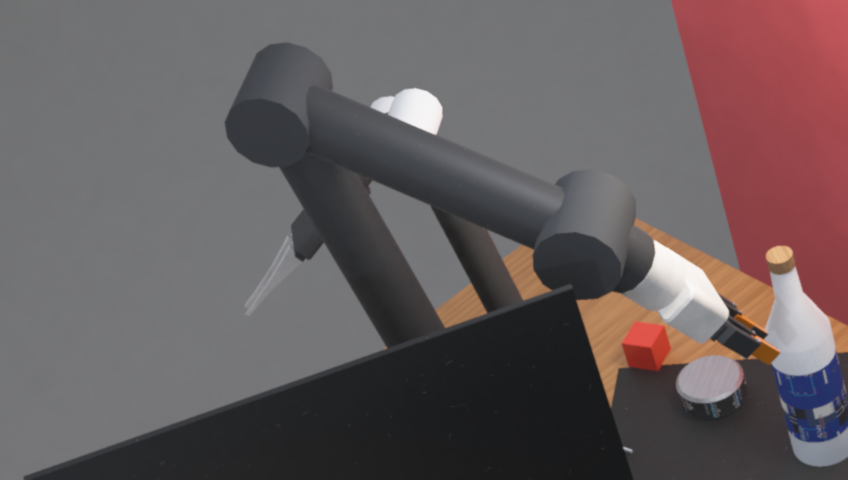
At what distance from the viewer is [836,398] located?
8.304 feet

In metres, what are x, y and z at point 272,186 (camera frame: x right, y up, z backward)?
(-0.349, 0.123, -5.019)

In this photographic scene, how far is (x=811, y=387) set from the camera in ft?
8.224

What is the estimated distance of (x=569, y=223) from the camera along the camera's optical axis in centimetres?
222.0

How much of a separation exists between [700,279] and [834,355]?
0.246 m

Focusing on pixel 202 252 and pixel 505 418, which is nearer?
pixel 505 418

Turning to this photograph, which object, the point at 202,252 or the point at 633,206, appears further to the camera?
the point at 202,252

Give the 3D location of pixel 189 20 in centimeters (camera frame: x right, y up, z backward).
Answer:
(-61.7, 57.7, -572.5)

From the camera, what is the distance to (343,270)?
8.081ft

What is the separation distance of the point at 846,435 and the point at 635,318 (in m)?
0.407

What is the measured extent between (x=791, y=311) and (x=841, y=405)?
0.156 meters

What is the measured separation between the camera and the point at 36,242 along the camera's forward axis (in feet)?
16.788

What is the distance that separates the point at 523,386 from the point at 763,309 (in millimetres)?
696

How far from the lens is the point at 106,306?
15.877 feet

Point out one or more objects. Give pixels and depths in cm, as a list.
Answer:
- can (711, 387): 269.1 cm
- cube (646, 346): 277.2 cm

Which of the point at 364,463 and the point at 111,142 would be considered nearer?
the point at 364,463

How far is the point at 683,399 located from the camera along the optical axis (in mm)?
2701

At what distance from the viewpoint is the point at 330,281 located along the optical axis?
4.678m
